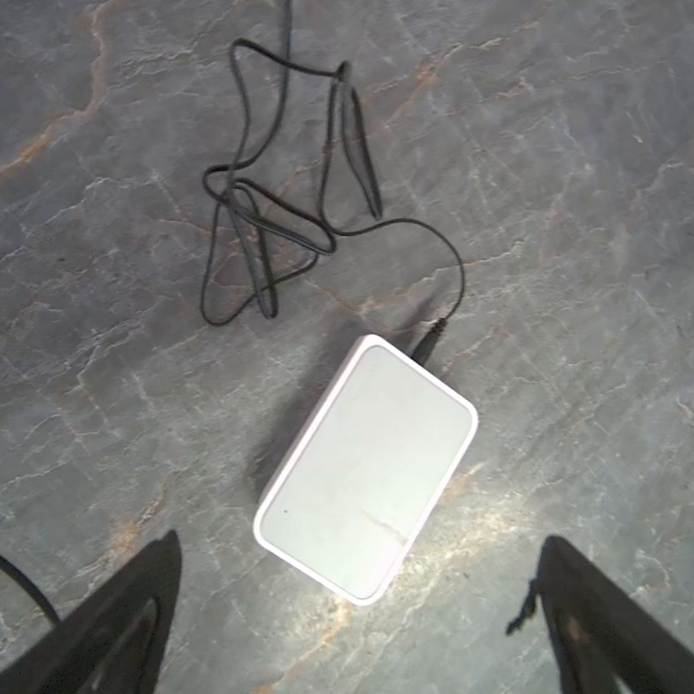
Ignoring sideways offset, the white switch at (367, 466) is ahead of the fingertips along the gripper's axis by three inches.
In the photo, the white switch at (367, 466) is found to the right of the gripper.
